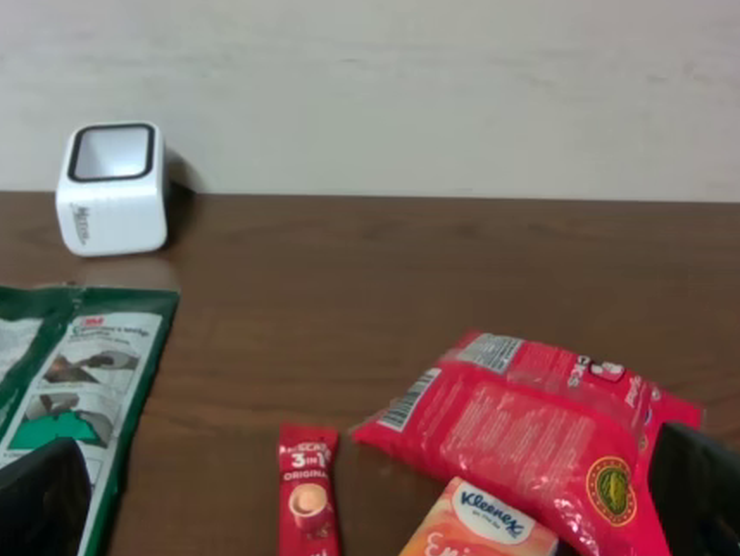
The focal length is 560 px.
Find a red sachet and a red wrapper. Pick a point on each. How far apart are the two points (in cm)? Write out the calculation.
Red sachet: at (528, 418), depth: about 27.5 cm
Red wrapper: at (306, 530), depth: about 25.6 cm
Offset across the image: about 11.8 cm
Depth offset = 27.5 - 25.6 = 1.9 cm
Straight-line distance = sqrt(offset across the image^2 + depth offset^2) = sqrt(11.8^2 + 1.9^2) = 12.0 cm
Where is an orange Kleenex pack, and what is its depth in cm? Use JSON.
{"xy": [478, 546], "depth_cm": 23.1}
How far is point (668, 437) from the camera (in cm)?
8.7
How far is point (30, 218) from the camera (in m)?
0.56
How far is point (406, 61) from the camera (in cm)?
53.7
